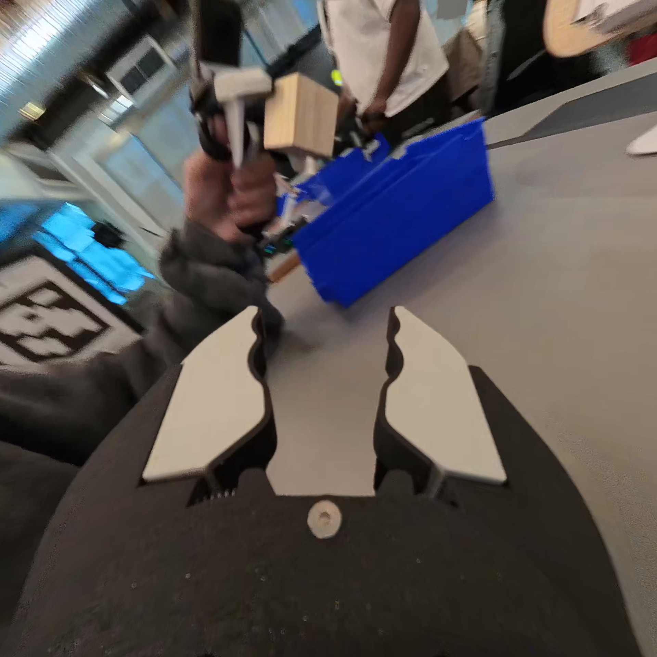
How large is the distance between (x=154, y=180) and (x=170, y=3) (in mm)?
2055

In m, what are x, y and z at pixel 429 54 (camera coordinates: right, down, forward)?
(0.369, -1.004, 1.009)

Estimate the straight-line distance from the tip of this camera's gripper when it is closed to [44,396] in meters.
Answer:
0.38

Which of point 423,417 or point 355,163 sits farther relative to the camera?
point 355,163

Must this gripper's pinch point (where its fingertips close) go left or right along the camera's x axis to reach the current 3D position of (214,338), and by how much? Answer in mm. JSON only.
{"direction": "left", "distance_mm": 41}

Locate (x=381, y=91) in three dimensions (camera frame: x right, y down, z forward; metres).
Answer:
(0.197, -0.877, 1.019)

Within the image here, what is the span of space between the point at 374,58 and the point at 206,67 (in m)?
1.15

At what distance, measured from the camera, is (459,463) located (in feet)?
0.20

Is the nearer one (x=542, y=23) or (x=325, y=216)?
(x=325, y=216)

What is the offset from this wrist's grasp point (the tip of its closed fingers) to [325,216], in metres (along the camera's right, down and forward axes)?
(-0.005, -0.208, 0.393)

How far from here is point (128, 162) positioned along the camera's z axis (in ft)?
13.74

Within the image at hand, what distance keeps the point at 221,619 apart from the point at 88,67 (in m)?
5.19

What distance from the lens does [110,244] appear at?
3.23m

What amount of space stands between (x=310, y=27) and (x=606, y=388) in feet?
17.70

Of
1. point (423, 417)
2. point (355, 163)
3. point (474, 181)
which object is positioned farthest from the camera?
point (355, 163)

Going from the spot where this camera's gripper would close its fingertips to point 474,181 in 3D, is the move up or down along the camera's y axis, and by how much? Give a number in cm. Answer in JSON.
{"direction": "up", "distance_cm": 18.7}

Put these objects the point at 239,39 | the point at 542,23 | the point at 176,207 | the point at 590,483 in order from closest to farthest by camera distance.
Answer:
the point at 590,483, the point at 239,39, the point at 542,23, the point at 176,207

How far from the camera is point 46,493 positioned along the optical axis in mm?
249

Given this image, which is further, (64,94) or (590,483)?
(64,94)

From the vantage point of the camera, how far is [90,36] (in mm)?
2339

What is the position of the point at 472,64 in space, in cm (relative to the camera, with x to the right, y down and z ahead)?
(107.6, -198.1, 206.6)

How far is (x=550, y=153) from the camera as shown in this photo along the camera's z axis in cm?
39.4

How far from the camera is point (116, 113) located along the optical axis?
339.8 cm

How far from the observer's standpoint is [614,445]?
5.33 inches

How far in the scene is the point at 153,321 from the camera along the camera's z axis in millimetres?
386

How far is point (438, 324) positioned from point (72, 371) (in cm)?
44.6

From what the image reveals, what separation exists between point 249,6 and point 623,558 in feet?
17.49
